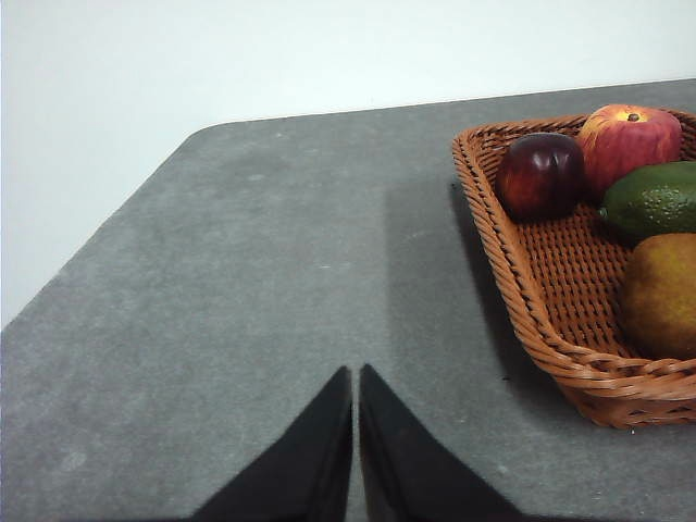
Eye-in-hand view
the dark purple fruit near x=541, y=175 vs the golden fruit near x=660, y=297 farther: dark purple fruit
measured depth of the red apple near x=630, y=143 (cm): 34
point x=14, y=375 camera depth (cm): 31
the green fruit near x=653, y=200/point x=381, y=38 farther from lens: point x=381, y=38
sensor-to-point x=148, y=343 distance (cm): 32
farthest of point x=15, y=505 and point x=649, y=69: point x=649, y=69
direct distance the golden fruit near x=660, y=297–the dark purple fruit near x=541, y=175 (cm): 13
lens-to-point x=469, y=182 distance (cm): 34
